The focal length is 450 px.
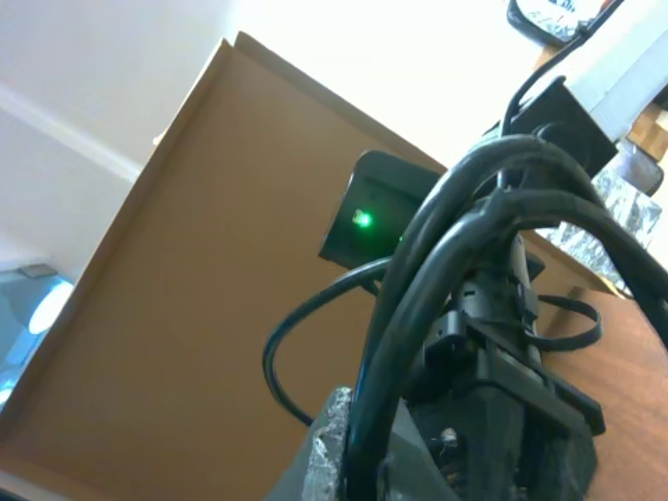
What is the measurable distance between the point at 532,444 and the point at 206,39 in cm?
301.4

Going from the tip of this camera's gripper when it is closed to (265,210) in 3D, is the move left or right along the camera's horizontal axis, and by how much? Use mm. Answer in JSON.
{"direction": "left", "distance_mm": 131}

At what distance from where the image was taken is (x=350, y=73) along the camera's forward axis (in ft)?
8.99

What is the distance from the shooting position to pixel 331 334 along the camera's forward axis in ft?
2.82

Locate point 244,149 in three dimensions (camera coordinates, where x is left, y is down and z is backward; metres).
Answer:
(0.160, -0.182, -0.833)

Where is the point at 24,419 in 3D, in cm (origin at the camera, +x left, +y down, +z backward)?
(56.8, 31.2, -87.8)

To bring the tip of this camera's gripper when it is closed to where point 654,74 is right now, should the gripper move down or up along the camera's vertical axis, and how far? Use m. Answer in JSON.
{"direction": "up", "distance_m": 0.141}

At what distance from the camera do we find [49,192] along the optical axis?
2842mm

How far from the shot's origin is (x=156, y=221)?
2.783 feet

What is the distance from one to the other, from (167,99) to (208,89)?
2.19m

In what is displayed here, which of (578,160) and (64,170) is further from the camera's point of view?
(64,170)

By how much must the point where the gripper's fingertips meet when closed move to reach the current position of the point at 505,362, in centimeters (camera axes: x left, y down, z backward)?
(-6.4, 1.3, -8.8)

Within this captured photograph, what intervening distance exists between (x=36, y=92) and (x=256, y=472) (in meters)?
2.83

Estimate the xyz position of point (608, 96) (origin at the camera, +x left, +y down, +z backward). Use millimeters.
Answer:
(-161, -90, -250)

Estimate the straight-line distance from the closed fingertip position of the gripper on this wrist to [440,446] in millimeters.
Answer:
102

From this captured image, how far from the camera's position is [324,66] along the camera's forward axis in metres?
2.74

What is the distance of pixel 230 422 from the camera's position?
87.1cm

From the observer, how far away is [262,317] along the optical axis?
0.86 meters

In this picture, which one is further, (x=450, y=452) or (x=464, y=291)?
(x=464, y=291)

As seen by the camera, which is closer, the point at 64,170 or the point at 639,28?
the point at 639,28

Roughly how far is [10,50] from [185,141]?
269.6 cm

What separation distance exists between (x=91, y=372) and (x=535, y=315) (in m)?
0.87

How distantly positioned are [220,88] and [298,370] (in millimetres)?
536

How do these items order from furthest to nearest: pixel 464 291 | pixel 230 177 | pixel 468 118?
pixel 468 118 → pixel 230 177 → pixel 464 291

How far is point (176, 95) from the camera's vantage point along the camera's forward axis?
278.6 cm

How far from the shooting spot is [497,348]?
0.19 m

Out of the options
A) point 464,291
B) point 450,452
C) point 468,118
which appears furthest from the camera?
point 468,118
